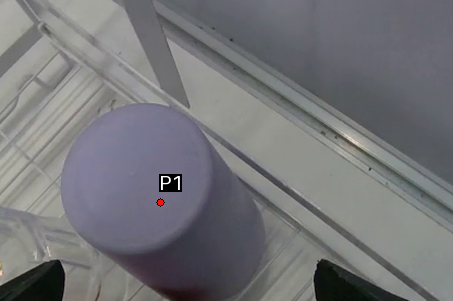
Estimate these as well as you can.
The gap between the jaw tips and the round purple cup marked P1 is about 2.4 centimetres.
